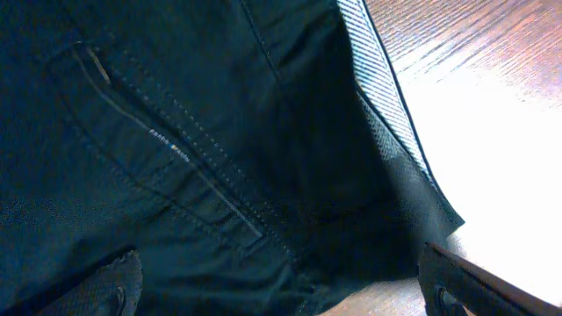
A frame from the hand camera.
Is pixel (442, 242) more than 6 in from where the picture was taken?
A) Yes
B) No
Answer: A
How far back is pixel (340, 289) relative to pixel (47, 18), as seen by the camera?
A) 10.6 in
B) 5.9 in
C) 3.2 in
D) 19.1 in
Answer: C
Range to pixel (268, 269)?
A) 5.6 in
B) 7.9 in
Answer: B
Pixel (47, 18) is how far from pixel (352, 231)?
A) 2.8 in
B) 15.1 in
C) 8.6 in
D) 4.9 in
Answer: C
Is the separation between pixel (352, 231) and the camera under 4 in?
A) Yes
B) No
Answer: B
Of pixel (82, 75) and pixel (325, 106), which one is farther from the camera?
A) pixel (325, 106)
B) pixel (82, 75)
Answer: A
Distance from pixel (268, 269) to pixel (325, 106)?
A) 7.7 in
B) 4.7 in
Answer: B
